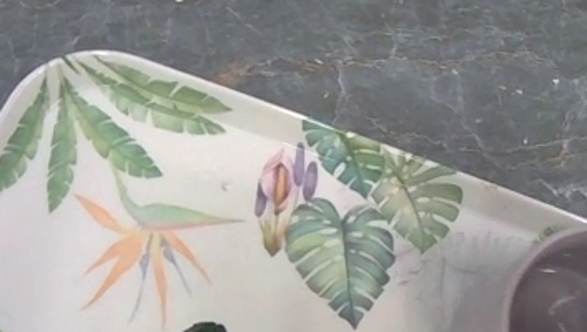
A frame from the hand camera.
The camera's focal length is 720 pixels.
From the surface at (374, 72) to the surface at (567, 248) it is 7 in.
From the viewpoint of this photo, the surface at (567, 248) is 12 in away.
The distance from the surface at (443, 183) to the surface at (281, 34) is 5 in.
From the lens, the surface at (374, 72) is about 17 in away.
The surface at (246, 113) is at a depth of 16 in.
